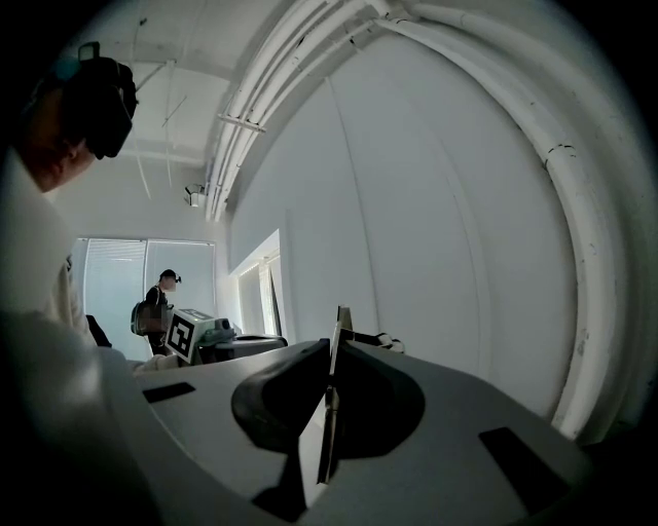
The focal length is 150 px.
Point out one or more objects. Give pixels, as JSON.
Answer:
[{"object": "person", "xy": [159, 300]}, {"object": "metal strip", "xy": [337, 332]}]

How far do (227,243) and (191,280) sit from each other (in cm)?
99.5

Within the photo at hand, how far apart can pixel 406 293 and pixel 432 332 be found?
0.437 feet

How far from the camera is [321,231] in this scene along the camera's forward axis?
2.166 feet

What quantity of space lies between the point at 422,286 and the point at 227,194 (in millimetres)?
2719

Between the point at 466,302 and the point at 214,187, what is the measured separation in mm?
2472

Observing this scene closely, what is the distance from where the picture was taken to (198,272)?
6.932 feet

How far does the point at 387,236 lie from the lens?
0.464 meters

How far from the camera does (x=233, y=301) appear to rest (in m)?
2.295

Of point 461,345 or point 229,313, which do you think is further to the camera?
point 229,313

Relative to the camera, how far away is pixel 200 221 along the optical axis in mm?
2157

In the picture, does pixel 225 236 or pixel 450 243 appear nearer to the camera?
pixel 450 243

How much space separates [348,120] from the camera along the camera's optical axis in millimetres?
560

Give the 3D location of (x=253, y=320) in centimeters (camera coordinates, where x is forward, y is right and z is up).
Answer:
(162.1, -89.5, -63.7)

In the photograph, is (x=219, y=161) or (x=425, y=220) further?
(x=219, y=161)

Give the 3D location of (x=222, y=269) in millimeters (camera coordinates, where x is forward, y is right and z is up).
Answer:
(2282, -1812, -84)

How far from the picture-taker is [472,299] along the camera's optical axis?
304 millimetres

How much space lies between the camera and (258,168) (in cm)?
125.2
